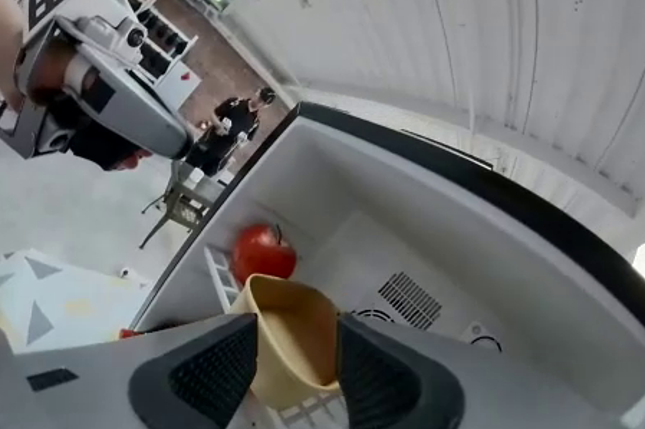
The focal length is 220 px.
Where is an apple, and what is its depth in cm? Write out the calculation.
Position in the image: (263, 251)
Edges: (230, 257), (292, 247)
Apparent span = sqrt((292 - 230)^2 + (257 - 247)^2) = 63 px
Physical span ≈ 7.6 cm
Distance from the camera = focal length * physical span / apparent span = 220 * 7.6 / 63 = 26.5 cm
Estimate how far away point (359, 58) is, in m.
2.303
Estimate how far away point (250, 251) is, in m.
0.243
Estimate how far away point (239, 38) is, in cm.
319.6
